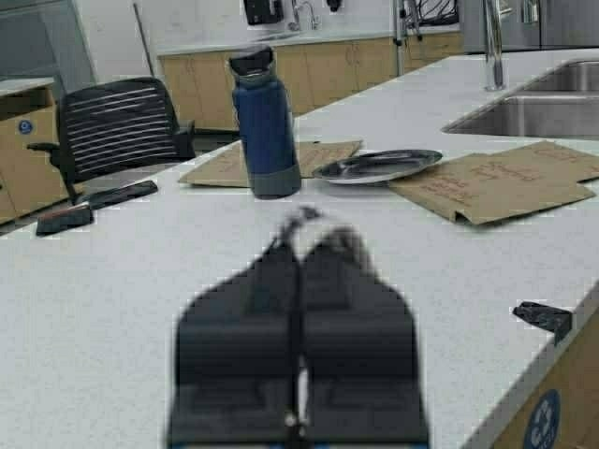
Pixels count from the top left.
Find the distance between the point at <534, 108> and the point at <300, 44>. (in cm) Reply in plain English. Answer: It comes to 257 cm.
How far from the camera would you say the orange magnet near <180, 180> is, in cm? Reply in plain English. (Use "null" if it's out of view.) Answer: null
